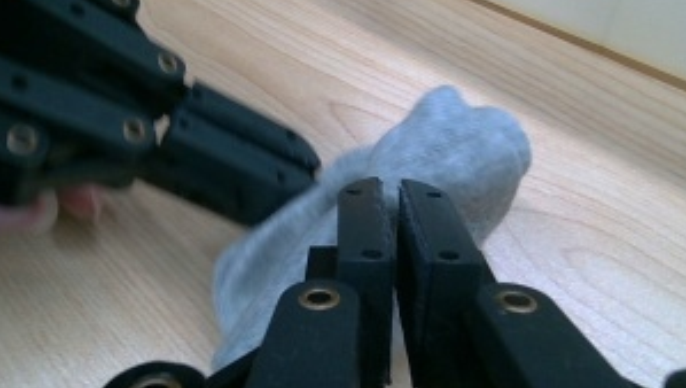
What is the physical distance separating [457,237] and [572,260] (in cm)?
8.6

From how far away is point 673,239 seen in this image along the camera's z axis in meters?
0.145

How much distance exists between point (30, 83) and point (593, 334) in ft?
0.491

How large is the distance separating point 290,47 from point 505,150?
136 mm

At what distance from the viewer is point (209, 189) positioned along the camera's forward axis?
0.425ft

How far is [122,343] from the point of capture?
0.144 metres

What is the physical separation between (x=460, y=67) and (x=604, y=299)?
0.331ft

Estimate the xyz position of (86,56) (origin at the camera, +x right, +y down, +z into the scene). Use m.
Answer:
(-0.065, -0.035, 0.126)

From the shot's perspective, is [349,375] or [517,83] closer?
[349,375]

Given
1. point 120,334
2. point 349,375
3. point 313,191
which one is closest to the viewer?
point 349,375

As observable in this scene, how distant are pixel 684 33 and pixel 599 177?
5.5 cm

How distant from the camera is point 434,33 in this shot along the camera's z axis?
206 millimetres

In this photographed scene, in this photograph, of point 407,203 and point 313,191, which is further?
point 313,191

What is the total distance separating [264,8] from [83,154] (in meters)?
0.138

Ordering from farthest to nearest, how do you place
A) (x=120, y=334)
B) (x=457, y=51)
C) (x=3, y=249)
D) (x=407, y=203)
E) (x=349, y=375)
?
(x=457, y=51)
(x=3, y=249)
(x=120, y=334)
(x=407, y=203)
(x=349, y=375)

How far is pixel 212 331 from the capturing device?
0.143m

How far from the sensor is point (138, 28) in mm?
139

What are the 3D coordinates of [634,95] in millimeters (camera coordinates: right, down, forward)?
(104, -35, 177)

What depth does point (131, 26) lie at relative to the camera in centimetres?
13.8

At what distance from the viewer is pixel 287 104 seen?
192 millimetres

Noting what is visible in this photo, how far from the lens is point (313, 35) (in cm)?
21.4

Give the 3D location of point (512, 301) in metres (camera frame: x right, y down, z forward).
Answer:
(0.024, 0.015, 0.069)
